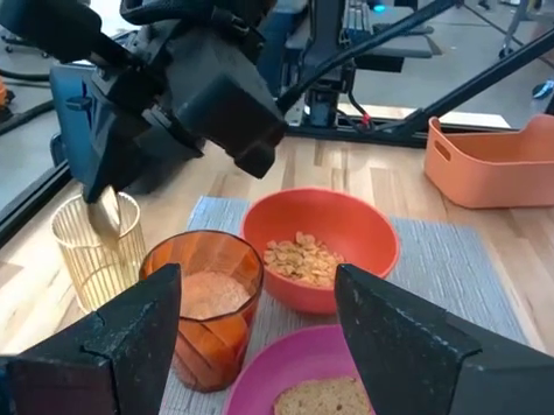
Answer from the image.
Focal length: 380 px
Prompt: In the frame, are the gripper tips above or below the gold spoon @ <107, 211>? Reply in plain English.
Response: In the frame, the gripper tips are below the gold spoon @ <107, 211>.

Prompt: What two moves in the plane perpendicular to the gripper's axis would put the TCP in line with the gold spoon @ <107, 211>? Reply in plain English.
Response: Aligning the claw with the gold spoon @ <107, 211> in gripper coordinates takes 0.092 meters left and 0.033 meters down.

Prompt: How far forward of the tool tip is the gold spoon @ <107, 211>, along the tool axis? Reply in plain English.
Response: Along the tool axis, the gold spoon @ <107, 211> sits beyond the tool tip by 0.150 meters.

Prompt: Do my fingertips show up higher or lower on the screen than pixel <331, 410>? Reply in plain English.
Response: In the picture, the fingertips appear higher than pixel <331, 410>.

